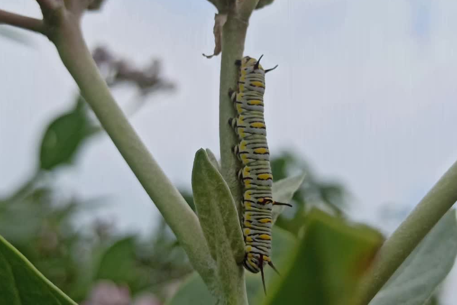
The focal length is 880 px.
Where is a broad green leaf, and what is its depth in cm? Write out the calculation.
Location: (216, 209)
Endpoints: (198, 151), (232, 260)
Size in pixels = √((232 − 198)² + (260 − 151)²) = 114 px
True size ≈ 1.9 cm
Depth = focal length × true size ÷ size in pixels = 880 × 1.9 ÷ 114 = 14.7 cm
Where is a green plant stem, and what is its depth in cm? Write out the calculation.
Location: (132, 148)
Endpoints: (58, 28), (211, 275)
Size in pixels = √((211 − 58)² + (275 − 28)²) = 291 px
True size ≈ 5.3 cm
Depth = focal length × true size ÷ size in pixels = 880 × 5.3 ÷ 291 = 16.0 cm
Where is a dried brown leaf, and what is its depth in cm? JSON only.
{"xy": [217, 34], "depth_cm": 16.7}
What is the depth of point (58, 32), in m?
0.167
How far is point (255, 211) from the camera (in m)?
0.199
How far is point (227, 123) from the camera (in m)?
0.163
